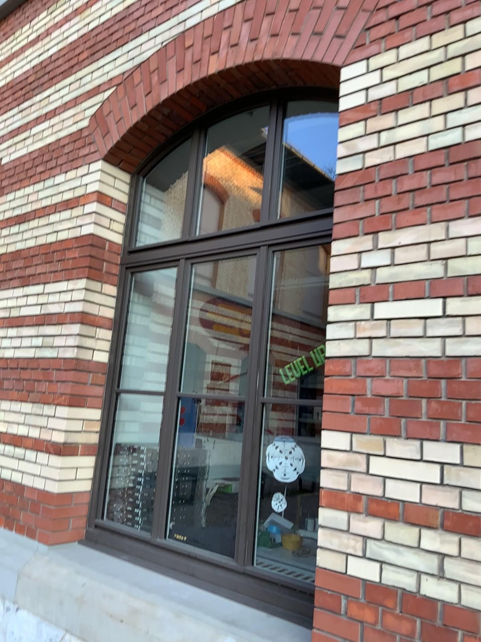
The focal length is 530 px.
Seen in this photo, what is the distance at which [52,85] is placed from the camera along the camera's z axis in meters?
4.01

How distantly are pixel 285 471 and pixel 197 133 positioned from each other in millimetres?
2204

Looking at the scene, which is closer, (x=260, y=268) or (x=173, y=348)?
(x=260, y=268)

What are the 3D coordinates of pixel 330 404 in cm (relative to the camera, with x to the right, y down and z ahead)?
(35, 34, 205)

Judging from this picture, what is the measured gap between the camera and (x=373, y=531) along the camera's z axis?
1851 millimetres

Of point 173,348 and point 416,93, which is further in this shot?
point 173,348

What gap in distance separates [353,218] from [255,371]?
2.88 ft

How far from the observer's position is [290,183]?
475cm

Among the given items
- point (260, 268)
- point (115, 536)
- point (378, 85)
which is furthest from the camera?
point (115, 536)

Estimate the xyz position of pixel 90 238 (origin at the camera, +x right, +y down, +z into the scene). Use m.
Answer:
(-0.95, -0.48, 3.39)

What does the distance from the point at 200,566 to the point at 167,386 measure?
93cm

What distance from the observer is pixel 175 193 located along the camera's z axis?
386 centimetres

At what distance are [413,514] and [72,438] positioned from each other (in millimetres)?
2090

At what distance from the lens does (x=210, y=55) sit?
2932mm

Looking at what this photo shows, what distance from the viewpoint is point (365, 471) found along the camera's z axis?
191 cm

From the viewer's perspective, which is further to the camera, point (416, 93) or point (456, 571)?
point (416, 93)

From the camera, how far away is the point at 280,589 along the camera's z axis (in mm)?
2340

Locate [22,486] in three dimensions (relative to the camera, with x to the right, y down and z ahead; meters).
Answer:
(-1.32, 1.05, 3.24)

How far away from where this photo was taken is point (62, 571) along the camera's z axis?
277 centimetres

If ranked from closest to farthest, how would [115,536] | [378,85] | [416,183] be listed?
[416,183] < [378,85] < [115,536]

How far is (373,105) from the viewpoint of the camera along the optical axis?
2188 mm

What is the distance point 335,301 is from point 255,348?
0.58m

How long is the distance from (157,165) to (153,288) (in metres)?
0.82
